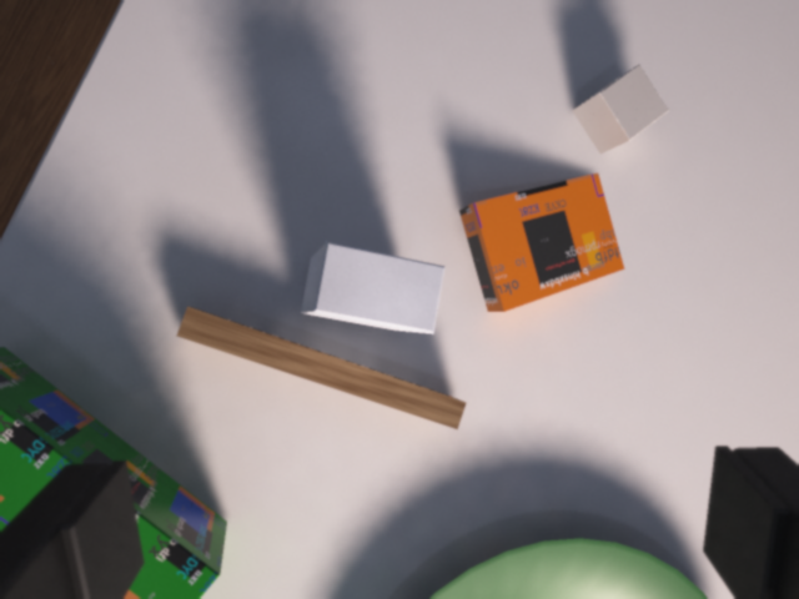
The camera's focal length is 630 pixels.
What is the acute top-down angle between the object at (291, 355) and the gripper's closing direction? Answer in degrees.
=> 21
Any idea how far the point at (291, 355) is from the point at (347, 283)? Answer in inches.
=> 2.5
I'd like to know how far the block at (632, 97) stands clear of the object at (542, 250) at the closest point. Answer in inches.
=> 0.4
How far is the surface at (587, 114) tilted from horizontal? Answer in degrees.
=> 90
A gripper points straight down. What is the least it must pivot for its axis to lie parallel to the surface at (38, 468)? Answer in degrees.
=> 90
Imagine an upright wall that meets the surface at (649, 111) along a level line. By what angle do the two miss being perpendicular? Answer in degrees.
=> 0
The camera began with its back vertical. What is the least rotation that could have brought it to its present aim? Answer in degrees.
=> 77
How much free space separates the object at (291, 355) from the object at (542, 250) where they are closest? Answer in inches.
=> 1.9
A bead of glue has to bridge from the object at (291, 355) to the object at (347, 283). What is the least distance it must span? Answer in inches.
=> 0.6
